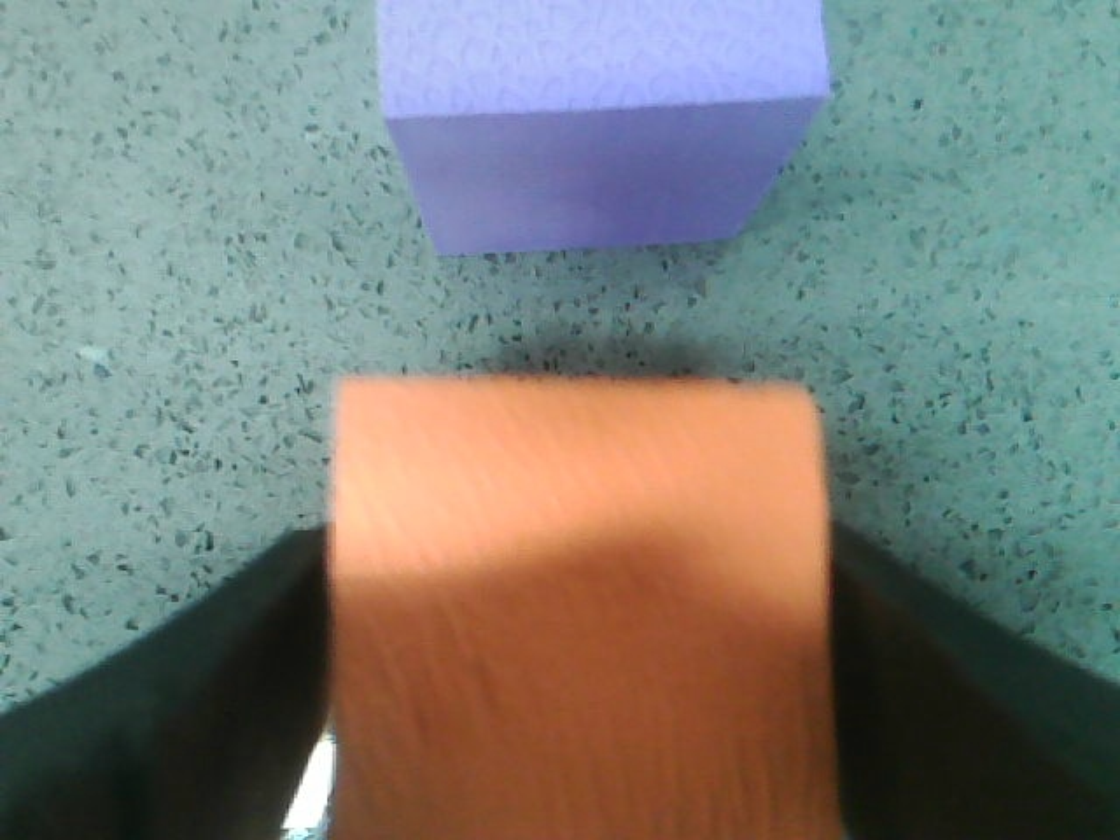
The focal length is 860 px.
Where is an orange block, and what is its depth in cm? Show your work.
Location: (581, 564)
Endpoints: (335, 609), (826, 609)
Size in pixels = 826 − 335 = 491 px
True size ≈ 5.6 cm
Distance = focal length × true size / size in pixels = 860 × 5.6 / 491 = 9.8 cm
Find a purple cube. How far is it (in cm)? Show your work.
Location: (557, 123)
Endpoints: (389, 126), (805, 126)
Size in pixels = 805 − 389 = 416 px
True size ≈ 5.8 cm
Distance = focal length × true size / size in pixels = 860 × 5.8 / 416 = 12.0 cm
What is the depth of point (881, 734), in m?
0.089
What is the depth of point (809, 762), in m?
0.095
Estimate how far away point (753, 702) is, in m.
0.095
